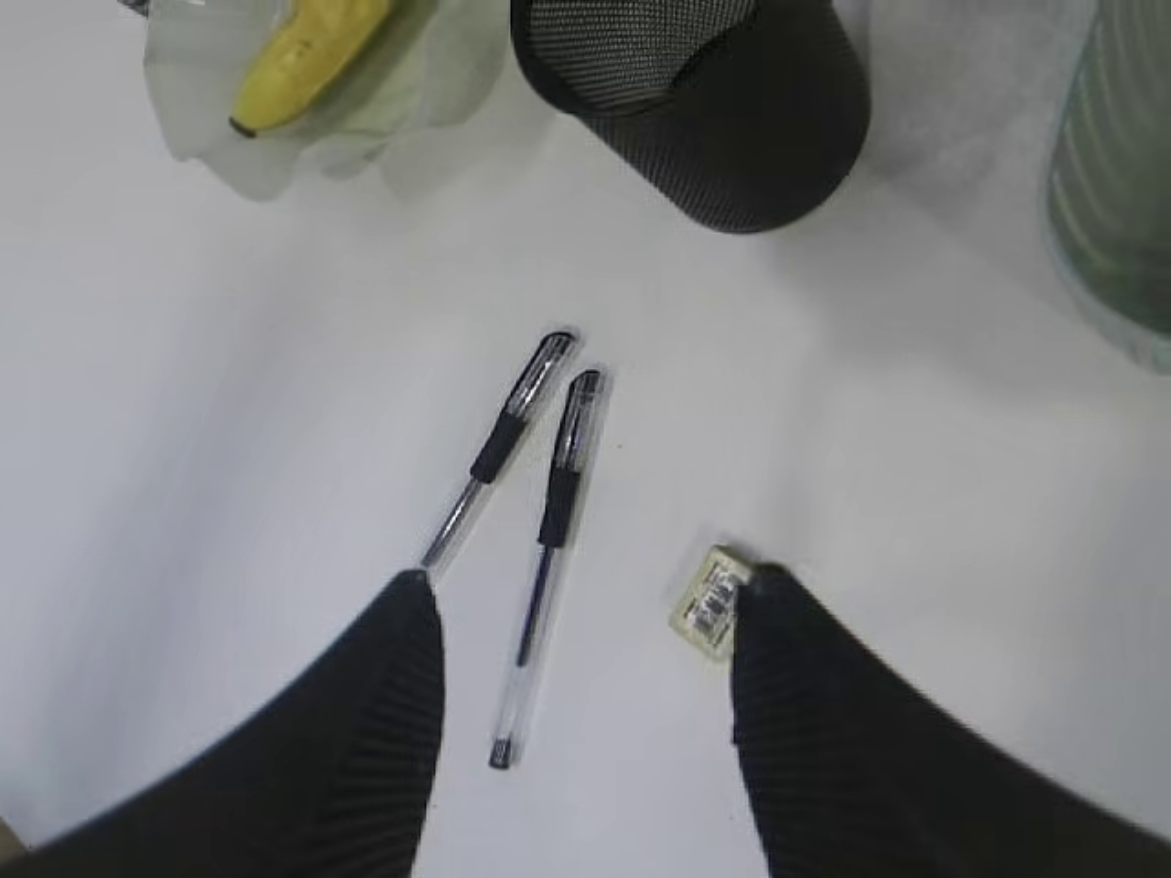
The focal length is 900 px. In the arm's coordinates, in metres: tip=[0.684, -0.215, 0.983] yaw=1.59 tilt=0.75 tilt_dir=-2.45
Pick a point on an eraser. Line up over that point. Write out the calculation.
Eraser: at (710, 597)
Where the gripper would land: (873, 554)
Gap right in the picture ~ -0.051 m
Gap up in the picture ~ -0.014 m
Picture right, in the arm's axes = (cos(yaw), sin(yaw)) = (cos(1.59), sin(1.59)) = (-0.019, 1.000)
Picture up, in the arm's axes = (-sin(yaw), cos(yaw)) = (-1.000, -0.019)
Move = gap right * picture right + gap up * picture up = -0.051 * (-0.019, 1.000) + (-0.014) * (-1.000, -0.019) = (0.015, -0.051) m
New position = tip + move = (0.684, -0.215) + (0.015, -0.051) = (0.699, -0.266) m
Distance to move = sqrt(0.015**2 + (-0.051)**2) = 0.053 m
Lined up before moving (within 0.02 m)? 0.053 >= 0.02, so no
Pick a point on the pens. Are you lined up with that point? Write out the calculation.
Pens: at (551, 533)
Where the gripper would land: (873, 554)
Gap right in the picture ~ -0.116 m
Gap up in the picture ~ 0.007 m
Picture right, in the arm's axes = (cos(yaw), sin(yaw)) = (cos(1.59), sin(1.59)) = (-0.019, 1.000)
Picture up, in the arm's axes = (-sin(yaw), cos(yaw)) = (-1.000, -0.019)
Move = gap right * picture right + gap up * picture up = -0.116 * (-0.019, 1.000) + 0.007 * (-1.000, -0.019) = (-0.005, -0.116) m
New position = tip + move = (0.684, -0.215) + (-0.005, -0.116) = (0.679, -0.331) m
Distance to move = sqrt((-0.005)**2 + (-0.116)**2) = 0.116 m
Lined up (within 0.02 m)? 0.116 >= 0.02, so no
